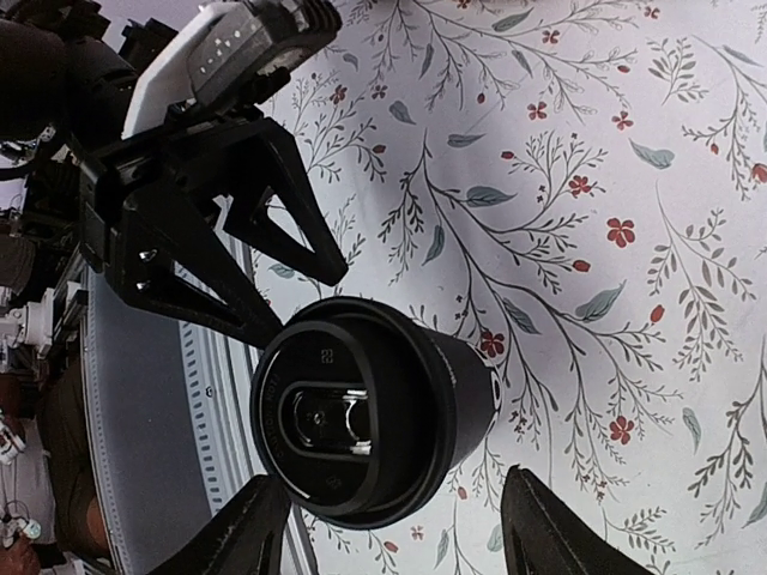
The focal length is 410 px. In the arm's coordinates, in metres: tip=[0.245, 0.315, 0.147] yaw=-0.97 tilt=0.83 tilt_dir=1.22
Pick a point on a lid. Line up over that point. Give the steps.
Lid: pixel (373, 413)
Going straight down, the gripper lands at: (451, 462)
Gap right in the picture: about -0.015 m
Gap up in the picture: about 0.019 m
Picture right, in the arm's axes = (cos(yaw), sin(yaw)) = (cos(-0.97), sin(-0.97)) = (0.565, -0.825)
Picture up, in the arm's axes = (-sin(yaw), cos(yaw)) = (0.825, 0.565)
Move = gap right * picture right + gap up * picture up = -0.015 * (0.565, -0.825) + 0.019 * (0.825, 0.565) = (0.007, 0.023) m
Target = tip + move = (0.245, 0.315) + (0.007, 0.023) = (0.252, 0.338) m
Distance to move = sqrt(0.007^2 + 0.023^2) = 0.024 m
Already lined up (within 0.02 m)? 0.024 >= 0.02, so no
